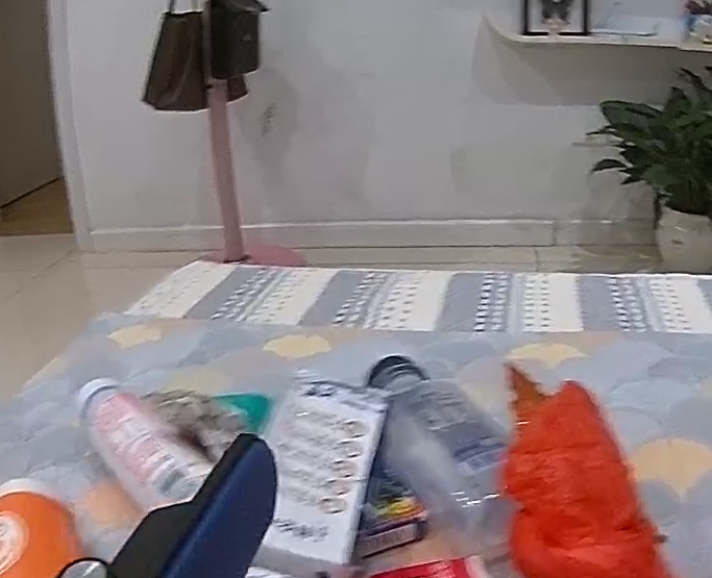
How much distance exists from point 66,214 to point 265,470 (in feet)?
9.27

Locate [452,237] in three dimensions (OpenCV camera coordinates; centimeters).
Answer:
(27.8, -14.7, 183.4)

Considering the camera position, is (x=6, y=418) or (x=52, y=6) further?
(x=52, y=6)

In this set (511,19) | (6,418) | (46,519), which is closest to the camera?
(46,519)

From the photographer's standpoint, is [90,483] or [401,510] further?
[90,483]

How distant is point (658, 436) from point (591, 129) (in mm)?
1454

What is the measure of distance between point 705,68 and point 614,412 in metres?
1.49

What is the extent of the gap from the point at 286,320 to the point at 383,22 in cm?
130.1

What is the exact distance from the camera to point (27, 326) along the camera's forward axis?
158.8cm

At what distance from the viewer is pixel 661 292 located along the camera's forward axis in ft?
1.83

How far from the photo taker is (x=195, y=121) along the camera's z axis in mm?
1853

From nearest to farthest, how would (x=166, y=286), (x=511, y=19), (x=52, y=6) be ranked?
(x=166, y=286) < (x=511, y=19) < (x=52, y=6)

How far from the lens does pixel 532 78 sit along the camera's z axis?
1.61 meters

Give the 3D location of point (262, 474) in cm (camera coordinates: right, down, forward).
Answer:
(-1.7, 3.2, 10.9)

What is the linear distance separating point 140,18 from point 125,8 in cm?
6.5

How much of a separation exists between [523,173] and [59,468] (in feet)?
5.10

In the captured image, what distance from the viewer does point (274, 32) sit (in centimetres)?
171.1

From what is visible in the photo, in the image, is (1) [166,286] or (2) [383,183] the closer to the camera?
(1) [166,286]

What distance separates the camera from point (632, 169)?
145.7cm

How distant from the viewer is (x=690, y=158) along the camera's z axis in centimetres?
131.9

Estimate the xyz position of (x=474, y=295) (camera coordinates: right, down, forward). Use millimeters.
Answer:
(110, 6, 591)

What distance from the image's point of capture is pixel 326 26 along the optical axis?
1676mm

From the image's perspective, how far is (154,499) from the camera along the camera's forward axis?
1.000 ft
